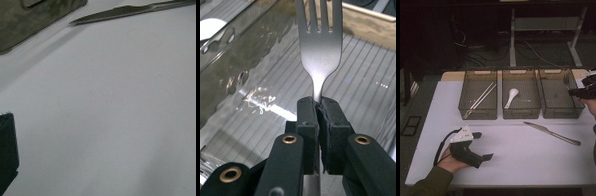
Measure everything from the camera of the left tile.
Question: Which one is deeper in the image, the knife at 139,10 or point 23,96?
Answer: It's the knife at 139,10.

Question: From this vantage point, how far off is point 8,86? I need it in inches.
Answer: Its depth is about 7.8 in.

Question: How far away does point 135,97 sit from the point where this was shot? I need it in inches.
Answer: 8.0 in.

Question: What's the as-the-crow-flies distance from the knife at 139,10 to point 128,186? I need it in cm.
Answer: Around 23.6 cm.

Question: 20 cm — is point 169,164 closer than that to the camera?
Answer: Yes

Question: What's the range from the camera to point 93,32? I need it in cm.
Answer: That's 26.6 cm.

